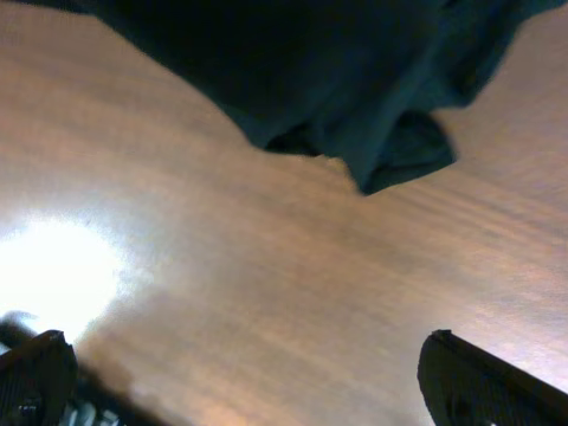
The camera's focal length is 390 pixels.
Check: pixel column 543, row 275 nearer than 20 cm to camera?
no

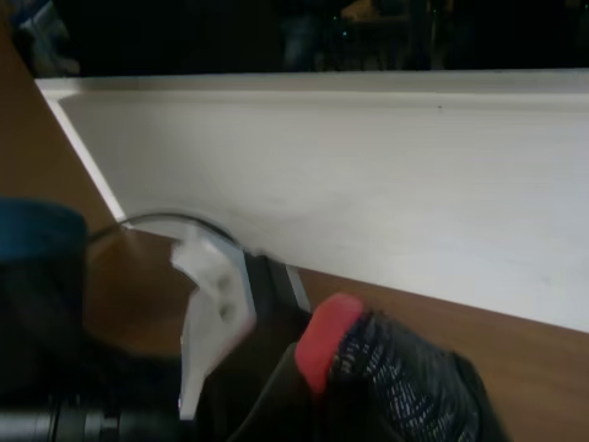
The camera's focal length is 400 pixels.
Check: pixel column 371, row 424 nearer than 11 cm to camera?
yes

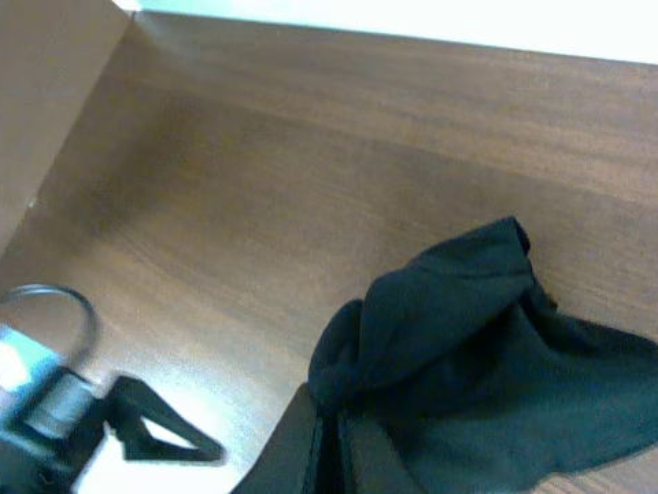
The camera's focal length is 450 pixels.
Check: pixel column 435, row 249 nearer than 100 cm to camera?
yes

